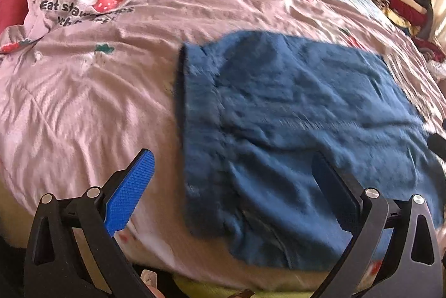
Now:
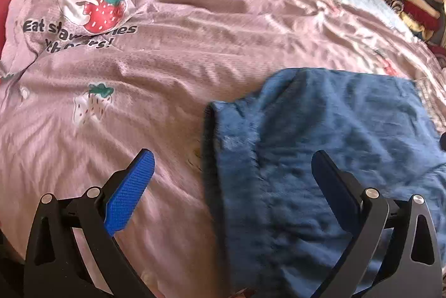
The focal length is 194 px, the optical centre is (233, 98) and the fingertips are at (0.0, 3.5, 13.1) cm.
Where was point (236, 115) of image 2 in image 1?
[200, 51]
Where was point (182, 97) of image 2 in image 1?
[165, 50]
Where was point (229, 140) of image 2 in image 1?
[193, 67]
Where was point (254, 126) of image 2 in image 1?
[216, 65]
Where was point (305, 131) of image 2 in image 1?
[255, 68]
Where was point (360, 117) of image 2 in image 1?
[314, 69]
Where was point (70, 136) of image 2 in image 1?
[77, 77]
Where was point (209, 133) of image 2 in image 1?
[180, 66]
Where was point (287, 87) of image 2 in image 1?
[244, 41]
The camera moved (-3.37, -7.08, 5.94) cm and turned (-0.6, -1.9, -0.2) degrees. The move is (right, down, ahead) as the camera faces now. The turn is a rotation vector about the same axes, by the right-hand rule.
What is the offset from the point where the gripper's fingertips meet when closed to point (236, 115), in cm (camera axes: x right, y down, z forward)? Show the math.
Match in image 1: (200, 51)
Lens distortion: small
Without the rotation = (200, 51) rotated by (0.6, 1.9, 0.2) degrees = (207, 49)
Parallax in y = 49 - 115 = -66 px
Pixels from centre = 49 - 98 = -49 px
Depth = (focal length * move down - pixels from centre * move ahead) / parallax = (194 * (-7.08) - (-49) * 5.94) / (-66) = (-1373.52 - (-291.06)) / (-66) = -1082.46 / (-66) = 16.4 cm
Right of the camera = (x - centre x) * depth / focal length = (236 - 233) * 16.4 / 194 = 0.3 cm
Down from the camera = (y - centre y) * depth / focal length = (115 - 98) * 16.4 / 194 = 1.4 cm
From the fingertips = (right, down, depth) - fingertips = (0.3, 1.4, 16.4) - (0.0, 3.5, 13.1) = (0.3, -2.1, 3.3) cm
Would the fingertips close on that exact spot? no
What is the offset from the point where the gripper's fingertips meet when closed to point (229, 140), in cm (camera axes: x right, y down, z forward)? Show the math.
Match in image 1: (193, 67)
Lens distortion: small
Without the rotation = (193, 67) rotated by (0.6, 1.9, 0.2) degrees = (200, 65)
Parallax in y = 65 - 140 = -75 px
Pixels from centre = 65 - 98 = -33 px
Depth = (focal length * move down - pixels from centre * move ahead) / parallax = (194 * (-7.08) - (-33) * 5.94) / (-75) = (-1373.52 - (-196.02)) / (-75) = -1177.5 / (-75) = 15.7 cm
Right of the camera = (x - centre x) * depth / focal length = (229 - 233) * 15.7 / 194 = -0.3 cm
Down from the camera = (y - centre y) * depth / focal length = (140 - 98) * 15.7 / 194 = 3.4 cm
From the fingertips = (right, down, depth) - fingertips = (-0.3, 3.4, 15.7) - (0.0, 3.5, 13.1) = (-0.3, -0.1, 2.6) cm
Would the fingertips close on that exact spot? no
